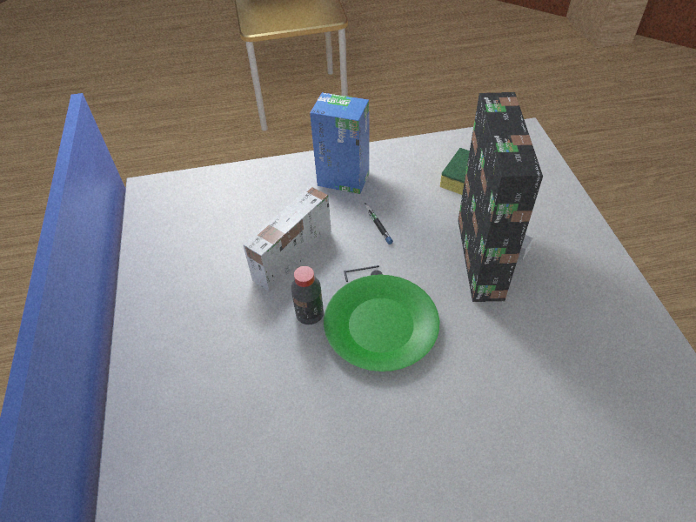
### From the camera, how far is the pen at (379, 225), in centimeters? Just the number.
103.3

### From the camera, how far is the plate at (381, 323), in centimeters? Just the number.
90.4

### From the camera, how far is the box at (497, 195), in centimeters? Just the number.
74.5

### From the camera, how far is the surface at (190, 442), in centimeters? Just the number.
79.1

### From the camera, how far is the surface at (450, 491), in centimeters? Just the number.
73.6

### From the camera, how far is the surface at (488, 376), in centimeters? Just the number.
84.2

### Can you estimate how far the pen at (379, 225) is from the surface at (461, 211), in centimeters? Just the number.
14.9

